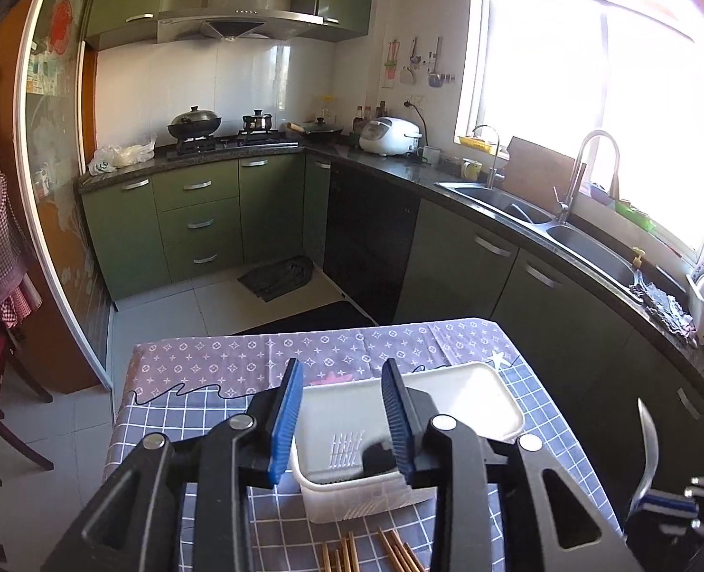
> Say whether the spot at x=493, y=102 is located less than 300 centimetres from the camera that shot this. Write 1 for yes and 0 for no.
1
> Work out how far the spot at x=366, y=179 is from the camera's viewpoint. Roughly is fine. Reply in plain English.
119 centimetres or so.
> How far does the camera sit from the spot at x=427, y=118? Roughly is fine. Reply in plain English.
About 145 centimetres from the camera.
